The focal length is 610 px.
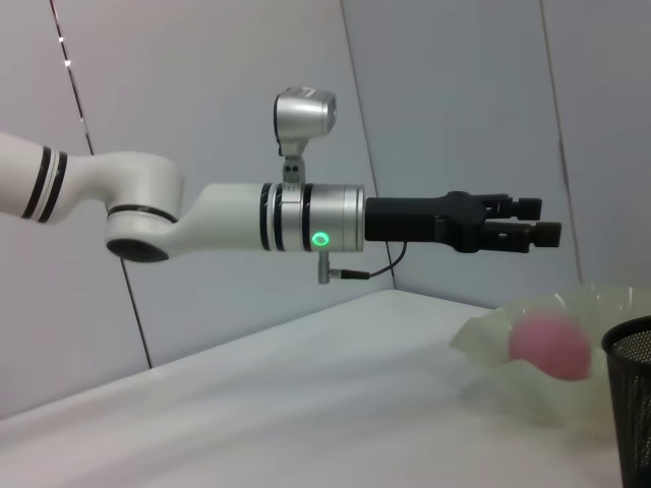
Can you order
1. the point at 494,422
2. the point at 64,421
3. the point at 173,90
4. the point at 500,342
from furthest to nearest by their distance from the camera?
the point at 173,90 → the point at 64,421 → the point at 500,342 → the point at 494,422

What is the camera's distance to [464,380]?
1.937ft

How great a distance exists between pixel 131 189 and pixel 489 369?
1.139 ft

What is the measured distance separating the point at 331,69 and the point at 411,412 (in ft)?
1.909

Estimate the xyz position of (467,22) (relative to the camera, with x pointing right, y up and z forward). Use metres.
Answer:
(0.153, 0.253, 0.705)

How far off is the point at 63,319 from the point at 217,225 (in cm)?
42.4

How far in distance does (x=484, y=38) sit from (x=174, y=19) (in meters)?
0.422

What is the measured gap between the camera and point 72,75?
2.626 ft

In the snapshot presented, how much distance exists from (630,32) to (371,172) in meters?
0.496

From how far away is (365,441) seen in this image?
20.04 inches

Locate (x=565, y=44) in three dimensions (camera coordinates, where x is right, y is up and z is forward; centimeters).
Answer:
(22.1, 19.2, 59.1)

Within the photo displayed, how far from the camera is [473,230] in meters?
0.473

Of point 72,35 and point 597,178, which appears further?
point 72,35

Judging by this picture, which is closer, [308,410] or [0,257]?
[308,410]

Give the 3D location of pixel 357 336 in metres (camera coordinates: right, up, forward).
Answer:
(0.033, -0.117, 0.796)

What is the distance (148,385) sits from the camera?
0.775m

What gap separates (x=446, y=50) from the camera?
74.9cm

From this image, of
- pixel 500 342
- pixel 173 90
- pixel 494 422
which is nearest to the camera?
pixel 494 422

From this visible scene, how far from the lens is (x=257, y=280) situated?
920 millimetres

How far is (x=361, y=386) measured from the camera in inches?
24.65

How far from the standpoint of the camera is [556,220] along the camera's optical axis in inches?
25.75

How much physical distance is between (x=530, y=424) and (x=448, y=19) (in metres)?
0.480

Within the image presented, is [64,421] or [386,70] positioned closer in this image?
[64,421]
